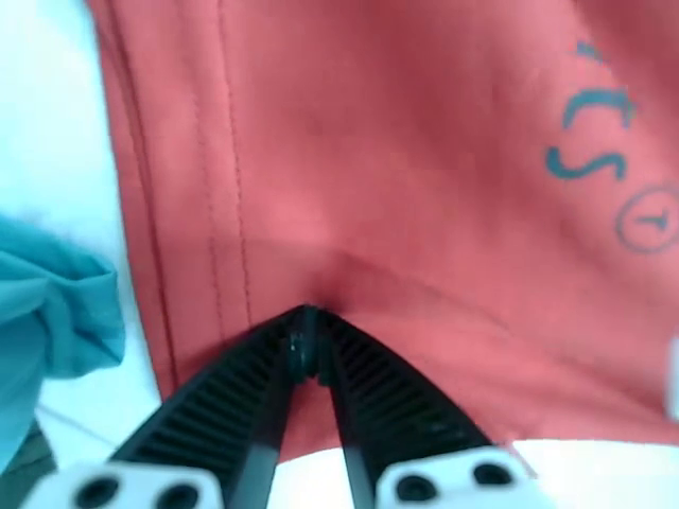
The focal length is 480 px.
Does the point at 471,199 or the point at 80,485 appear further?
the point at 471,199

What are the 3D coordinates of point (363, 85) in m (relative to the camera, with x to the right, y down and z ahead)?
(0.008, -0.035, 0.104)

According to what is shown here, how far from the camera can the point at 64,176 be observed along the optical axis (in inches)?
3.97

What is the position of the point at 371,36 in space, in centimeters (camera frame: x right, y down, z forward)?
(0.9, -4.4, 10.0)

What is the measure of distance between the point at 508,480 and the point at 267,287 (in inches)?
2.63

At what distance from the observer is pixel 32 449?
12.5 centimetres

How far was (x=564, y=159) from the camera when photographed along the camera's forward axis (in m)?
0.113

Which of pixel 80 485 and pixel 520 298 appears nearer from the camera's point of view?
pixel 80 485

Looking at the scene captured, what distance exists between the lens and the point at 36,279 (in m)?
0.094

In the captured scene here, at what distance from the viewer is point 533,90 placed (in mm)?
106

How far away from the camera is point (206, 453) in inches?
3.31

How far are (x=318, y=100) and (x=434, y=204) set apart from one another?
3.7cm

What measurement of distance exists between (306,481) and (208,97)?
0.367ft

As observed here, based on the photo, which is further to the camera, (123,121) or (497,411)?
(497,411)

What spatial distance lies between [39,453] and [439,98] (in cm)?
13.3

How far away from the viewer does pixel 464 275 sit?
0.410ft

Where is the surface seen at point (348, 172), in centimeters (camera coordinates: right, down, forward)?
(0.5, -1.8, 11.2)

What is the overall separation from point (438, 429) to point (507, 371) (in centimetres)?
5.9

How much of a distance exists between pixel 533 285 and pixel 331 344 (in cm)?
5.7

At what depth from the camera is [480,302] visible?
0.424 ft

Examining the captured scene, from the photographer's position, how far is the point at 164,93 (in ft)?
0.325
